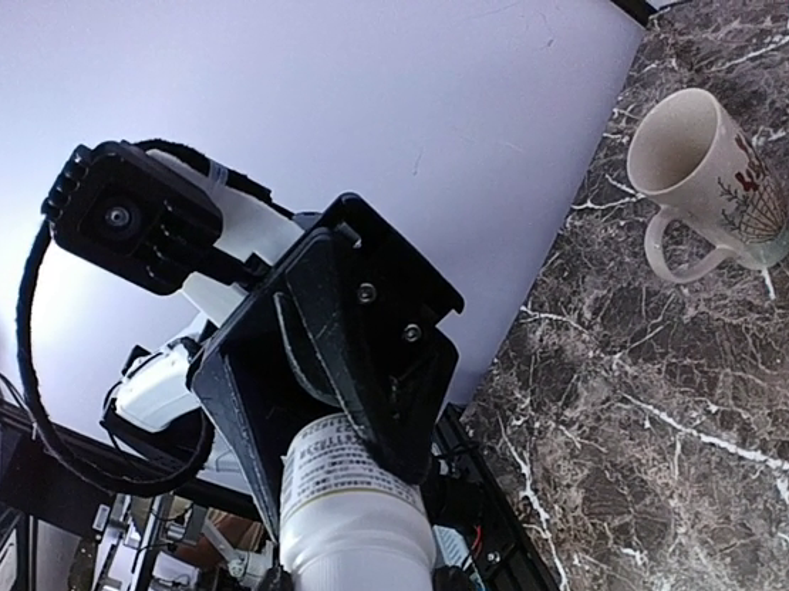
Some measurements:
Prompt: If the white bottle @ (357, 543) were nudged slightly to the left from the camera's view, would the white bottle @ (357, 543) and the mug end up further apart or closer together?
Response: Further apart

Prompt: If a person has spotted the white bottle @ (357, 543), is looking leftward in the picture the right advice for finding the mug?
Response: No

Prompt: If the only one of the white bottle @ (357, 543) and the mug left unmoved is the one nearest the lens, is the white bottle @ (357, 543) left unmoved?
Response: Yes

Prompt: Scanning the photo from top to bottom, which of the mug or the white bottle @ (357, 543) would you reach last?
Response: The white bottle

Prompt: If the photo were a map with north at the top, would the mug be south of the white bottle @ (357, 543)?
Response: No

